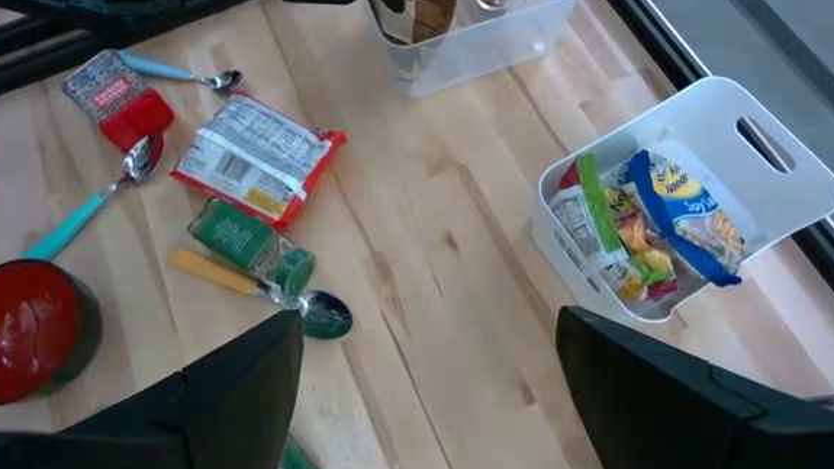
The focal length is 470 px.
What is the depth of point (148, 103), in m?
0.46
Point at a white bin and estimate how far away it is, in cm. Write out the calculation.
Location: (493, 39)
Edges: (385, 54), (562, 27)
Apparent span = √((562 - 385)² + (54 - 27)²) = 179 px
Real span ≈ 17.6 cm
Depth = focal length × real span / apparent span = 470 × 17.6 / 179 = 46.2 cm
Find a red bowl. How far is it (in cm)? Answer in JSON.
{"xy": [19, 336], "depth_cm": 39.1}
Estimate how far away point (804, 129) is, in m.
1.39
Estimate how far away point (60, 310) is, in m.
0.39
